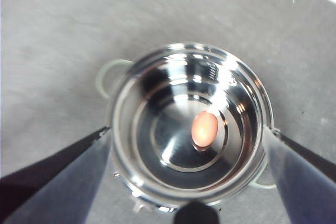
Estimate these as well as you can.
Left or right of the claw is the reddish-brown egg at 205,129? Going by the photo, right.
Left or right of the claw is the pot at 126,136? Going by the photo, left.
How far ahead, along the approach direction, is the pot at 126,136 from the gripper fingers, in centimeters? That'd be 21.2 cm.
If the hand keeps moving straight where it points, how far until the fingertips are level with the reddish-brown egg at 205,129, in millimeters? 235 mm ahead.
